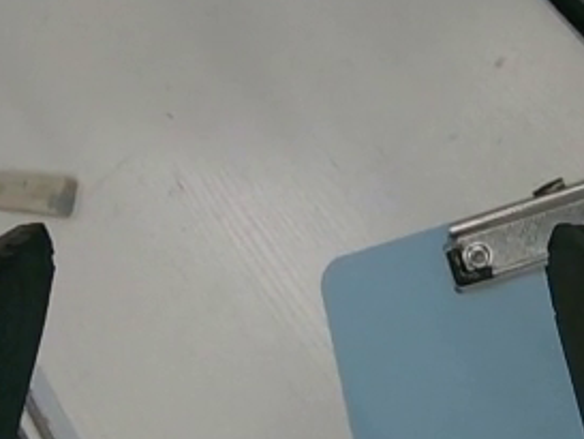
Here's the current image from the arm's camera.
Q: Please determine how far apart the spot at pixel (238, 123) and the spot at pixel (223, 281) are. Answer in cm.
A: 7.7
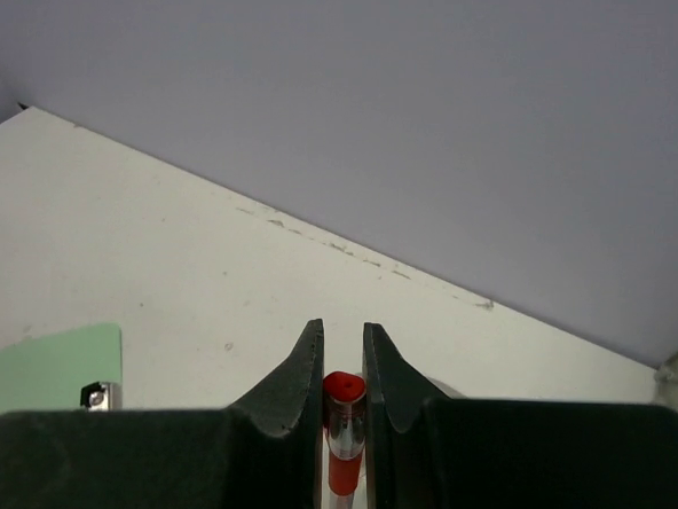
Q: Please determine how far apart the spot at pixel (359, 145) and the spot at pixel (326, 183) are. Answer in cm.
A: 6.5
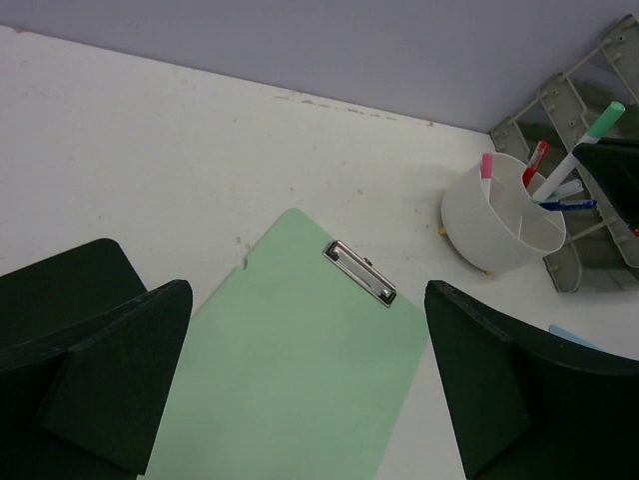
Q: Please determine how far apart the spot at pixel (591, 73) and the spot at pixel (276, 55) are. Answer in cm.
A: 51.4
